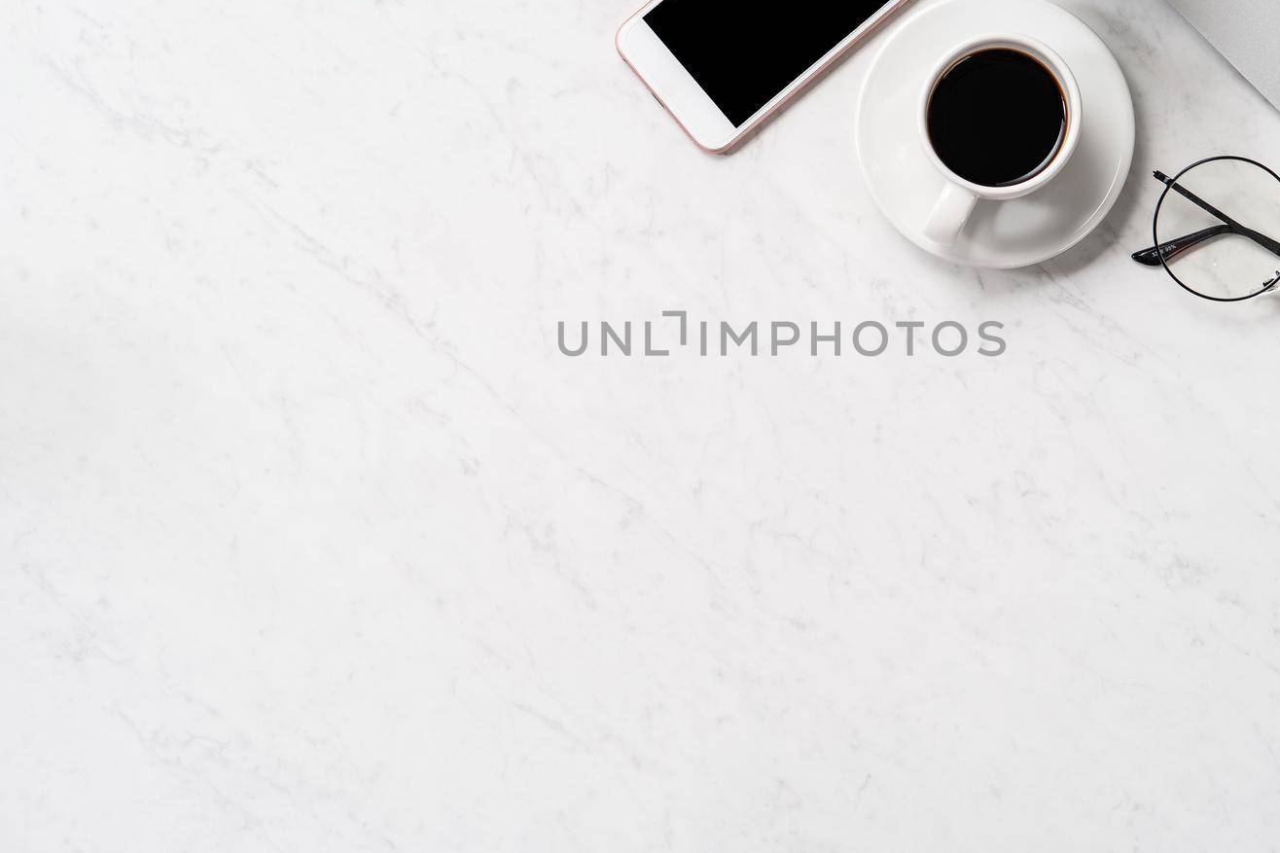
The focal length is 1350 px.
<question>what length is the white coffee cup at column 975, row 192</question>
<answer>86 mm.</answer>
<question>Roughly how far is the coffee cup at column 996, row 125 from the white coffee cup at column 975, row 192 in the actual scene?</question>
<answer>35 mm.</answer>
<question>width check, the white saucer vs 280 mm: is it wider</question>
<answer>No.</answer>
<question>Judging by the image, how wide do you think the coffee cup at column 996, row 125 is?</question>
<answer>63 mm.</answer>
<question>Can the hand, opened 33 mm, get around the white coffee cup at column 975, row 192?</question>
<answer>No.</answer>
<question>Guess how far the coffee cup at column 996, row 125 is from the lens.</question>
<answer>527 mm.</answer>
